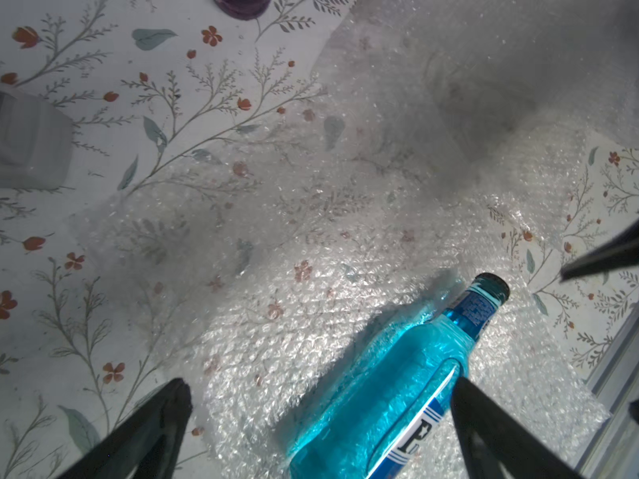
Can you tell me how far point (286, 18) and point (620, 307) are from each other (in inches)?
18.15

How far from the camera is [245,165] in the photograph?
0.722 feet

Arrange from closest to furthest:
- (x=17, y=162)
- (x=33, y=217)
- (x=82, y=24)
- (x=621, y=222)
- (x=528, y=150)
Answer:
(x=17, y=162)
(x=33, y=217)
(x=82, y=24)
(x=528, y=150)
(x=621, y=222)

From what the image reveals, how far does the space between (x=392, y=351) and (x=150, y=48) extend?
0.290m

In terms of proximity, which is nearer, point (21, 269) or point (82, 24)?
point (21, 269)

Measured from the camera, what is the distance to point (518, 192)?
290mm

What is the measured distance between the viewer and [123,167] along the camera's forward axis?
19.7cm

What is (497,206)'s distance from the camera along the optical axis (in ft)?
0.921

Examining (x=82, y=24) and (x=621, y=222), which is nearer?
(x=82, y=24)

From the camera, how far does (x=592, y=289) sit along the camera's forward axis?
302 mm

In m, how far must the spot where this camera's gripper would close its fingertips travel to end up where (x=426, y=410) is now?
0.116

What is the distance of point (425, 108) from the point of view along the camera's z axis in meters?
0.272

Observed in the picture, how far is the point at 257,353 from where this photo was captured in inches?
8.07

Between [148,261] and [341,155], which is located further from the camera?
[341,155]

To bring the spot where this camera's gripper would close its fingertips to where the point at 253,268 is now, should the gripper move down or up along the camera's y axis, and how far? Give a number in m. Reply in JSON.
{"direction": "up", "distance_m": 0.029}

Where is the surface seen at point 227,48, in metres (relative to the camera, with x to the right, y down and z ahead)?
(-0.079, -0.153, 0.228)

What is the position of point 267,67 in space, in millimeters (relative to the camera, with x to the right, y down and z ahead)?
(-46, -142, 236)

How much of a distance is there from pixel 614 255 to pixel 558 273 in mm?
218

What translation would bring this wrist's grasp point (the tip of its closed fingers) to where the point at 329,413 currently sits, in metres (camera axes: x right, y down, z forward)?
(0.007, 0.062, 0.089)

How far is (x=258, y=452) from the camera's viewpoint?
0.645 feet

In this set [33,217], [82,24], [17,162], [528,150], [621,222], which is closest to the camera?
[17,162]

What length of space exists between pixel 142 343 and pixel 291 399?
0.376ft

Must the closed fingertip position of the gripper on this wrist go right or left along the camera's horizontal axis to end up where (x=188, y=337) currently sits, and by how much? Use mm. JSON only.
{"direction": "left", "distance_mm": 95}

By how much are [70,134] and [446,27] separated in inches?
14.19

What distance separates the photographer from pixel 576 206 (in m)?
0.311

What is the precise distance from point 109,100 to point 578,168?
0.478 m

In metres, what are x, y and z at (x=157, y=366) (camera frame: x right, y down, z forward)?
(-0.114, 0.084, 0.187)
